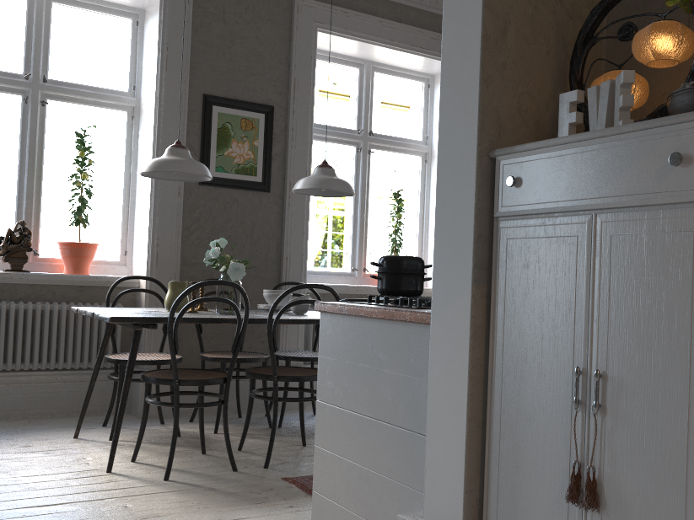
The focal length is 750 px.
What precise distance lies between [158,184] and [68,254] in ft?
2.36

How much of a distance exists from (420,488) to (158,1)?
13.0 ft

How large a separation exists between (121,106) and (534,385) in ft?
13.7

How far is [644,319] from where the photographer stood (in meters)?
1.51

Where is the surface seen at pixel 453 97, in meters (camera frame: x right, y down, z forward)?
(0.29, -0.44, 2.03)

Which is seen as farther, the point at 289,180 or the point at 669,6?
the point at 289,180

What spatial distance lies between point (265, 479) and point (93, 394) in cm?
193

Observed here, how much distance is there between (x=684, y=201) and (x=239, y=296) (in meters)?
2.86

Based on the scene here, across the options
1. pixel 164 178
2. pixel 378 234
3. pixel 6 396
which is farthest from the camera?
pixel 378 234

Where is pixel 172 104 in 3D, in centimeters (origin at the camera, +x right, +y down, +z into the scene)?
(-115, -102, 494)

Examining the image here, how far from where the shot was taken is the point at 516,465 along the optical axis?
1.81 m

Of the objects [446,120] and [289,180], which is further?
[289,180]

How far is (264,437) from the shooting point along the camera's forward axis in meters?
4.37

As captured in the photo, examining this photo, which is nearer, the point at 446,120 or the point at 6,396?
the point at 446,120

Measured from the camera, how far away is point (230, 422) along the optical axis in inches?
188

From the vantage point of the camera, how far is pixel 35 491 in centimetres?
316

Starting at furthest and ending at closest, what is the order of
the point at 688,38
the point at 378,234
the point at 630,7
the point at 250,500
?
1. the point at 378,234
2. the point at 250,500
3. the point at 630,7
4. the point at 688,38

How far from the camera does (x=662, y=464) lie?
1.46 m

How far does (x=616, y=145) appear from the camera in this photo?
1589mm

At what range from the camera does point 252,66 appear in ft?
17.3

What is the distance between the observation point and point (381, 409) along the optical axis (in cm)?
235

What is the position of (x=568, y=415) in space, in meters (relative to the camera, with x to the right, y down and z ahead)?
(0.50, 0.35, 1.67)

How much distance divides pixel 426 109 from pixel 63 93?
2.98m
